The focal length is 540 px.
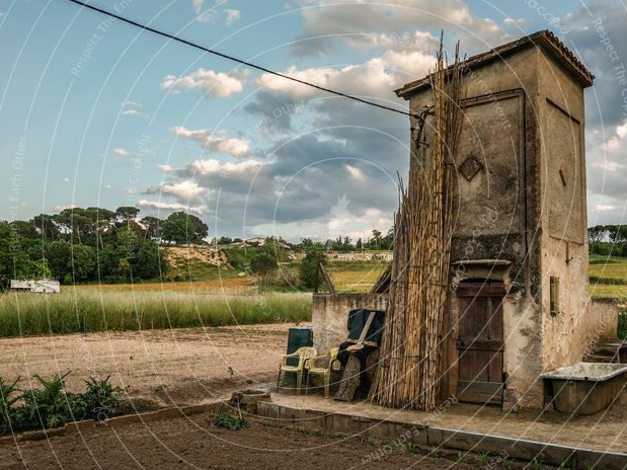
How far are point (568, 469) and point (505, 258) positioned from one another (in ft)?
12.3

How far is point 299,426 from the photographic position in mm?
7586

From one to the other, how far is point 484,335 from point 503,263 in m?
1.24

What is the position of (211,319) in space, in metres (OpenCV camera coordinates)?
(-4.63, 3.85, 24.75)

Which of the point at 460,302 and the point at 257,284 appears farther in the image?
the point at 257,284

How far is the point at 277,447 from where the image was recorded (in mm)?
6638

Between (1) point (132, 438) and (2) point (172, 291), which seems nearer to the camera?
(1) point (132, 438)

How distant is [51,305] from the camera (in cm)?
1984

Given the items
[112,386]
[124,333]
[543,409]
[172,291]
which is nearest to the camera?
[543,409]

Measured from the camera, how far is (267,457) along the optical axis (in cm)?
615

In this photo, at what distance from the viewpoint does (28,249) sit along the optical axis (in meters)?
39.1

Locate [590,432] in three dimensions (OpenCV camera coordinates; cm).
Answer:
(353, 252, 672)

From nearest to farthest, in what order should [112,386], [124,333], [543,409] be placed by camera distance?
[543,409]
[112,386]
[124,333]

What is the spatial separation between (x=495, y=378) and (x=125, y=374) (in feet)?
26.0

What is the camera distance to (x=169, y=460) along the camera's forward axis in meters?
5.94

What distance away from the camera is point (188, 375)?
39.1ft

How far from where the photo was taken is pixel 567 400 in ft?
25.4

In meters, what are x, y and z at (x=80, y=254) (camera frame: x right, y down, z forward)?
(-15.76, 1.36, 37.49)

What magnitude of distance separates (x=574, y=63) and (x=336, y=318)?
6525 mm

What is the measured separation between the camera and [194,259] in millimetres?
46509

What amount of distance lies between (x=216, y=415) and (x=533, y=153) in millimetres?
6481

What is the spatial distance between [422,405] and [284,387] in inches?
110

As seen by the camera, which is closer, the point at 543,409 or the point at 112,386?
the point at 543,409
